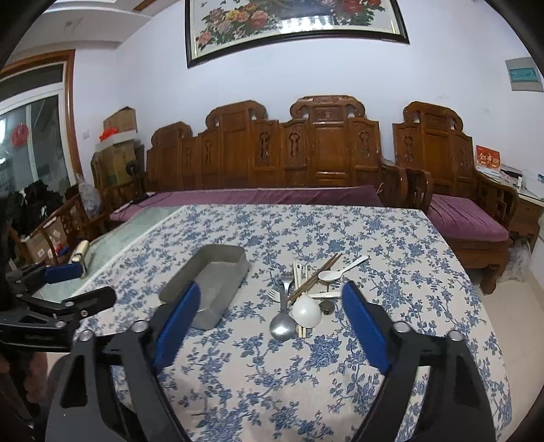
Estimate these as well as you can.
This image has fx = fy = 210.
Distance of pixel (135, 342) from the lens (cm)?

6.4

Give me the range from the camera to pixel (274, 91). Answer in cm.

129.3

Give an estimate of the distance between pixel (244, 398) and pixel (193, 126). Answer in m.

1.902

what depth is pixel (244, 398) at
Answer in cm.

22.0

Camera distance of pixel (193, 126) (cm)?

159.9

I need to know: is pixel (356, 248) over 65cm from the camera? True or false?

false

